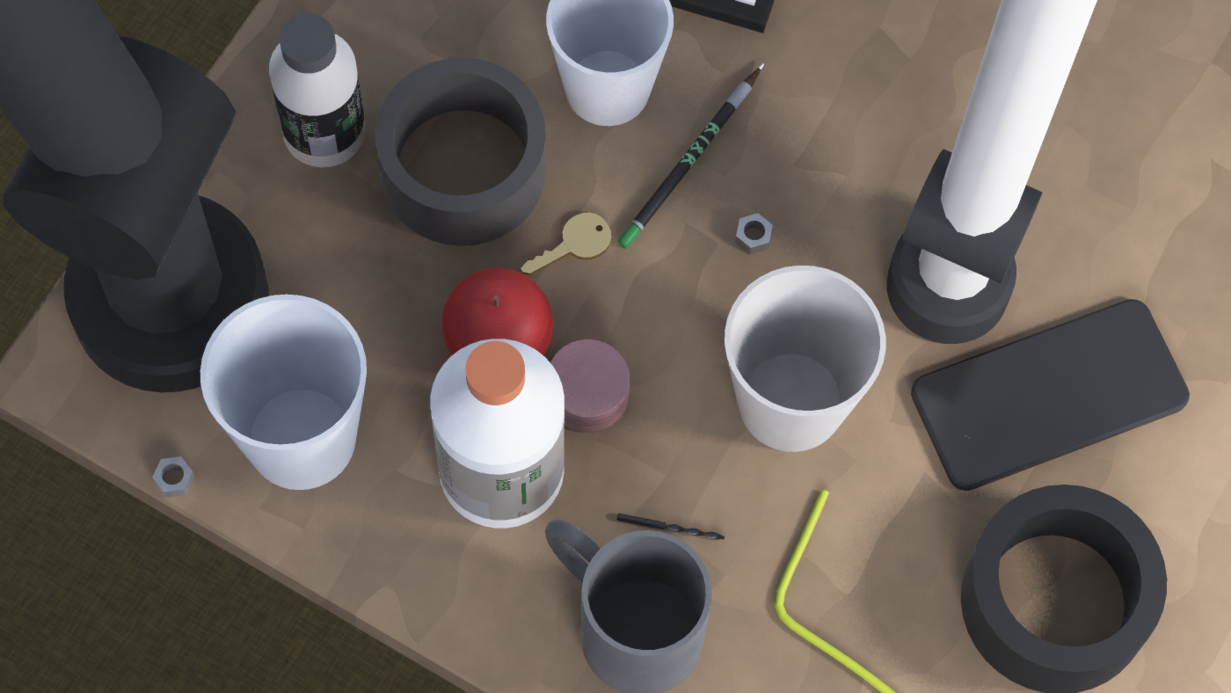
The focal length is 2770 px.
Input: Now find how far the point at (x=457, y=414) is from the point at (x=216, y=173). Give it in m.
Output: 0.3 meters.
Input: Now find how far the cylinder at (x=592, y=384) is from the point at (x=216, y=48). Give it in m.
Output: 1.0 meters.
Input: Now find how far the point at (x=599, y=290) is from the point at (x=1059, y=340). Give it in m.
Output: 0.3 meters.
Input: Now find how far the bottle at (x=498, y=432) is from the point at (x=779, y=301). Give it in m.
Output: 0.2 meters.
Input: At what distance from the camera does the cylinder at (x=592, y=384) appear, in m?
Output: 1.5 meters.
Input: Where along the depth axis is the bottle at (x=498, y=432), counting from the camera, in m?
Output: 1.4 meters.
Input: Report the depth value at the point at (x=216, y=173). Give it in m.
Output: 1.6 meters.
